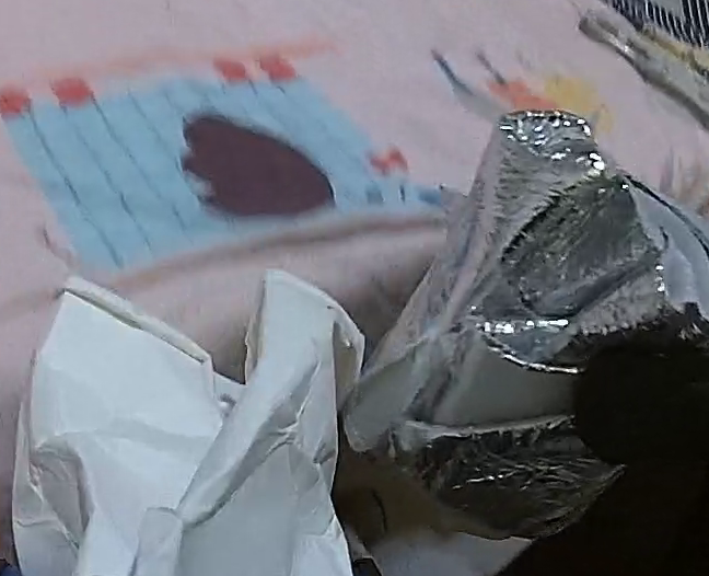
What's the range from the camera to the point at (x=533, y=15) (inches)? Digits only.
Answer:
16.4
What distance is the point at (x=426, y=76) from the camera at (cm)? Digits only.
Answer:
28.6
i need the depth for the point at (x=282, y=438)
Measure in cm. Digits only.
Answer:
10.8
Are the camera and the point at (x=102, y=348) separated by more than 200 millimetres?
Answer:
No
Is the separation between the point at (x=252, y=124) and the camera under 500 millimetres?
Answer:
Yes
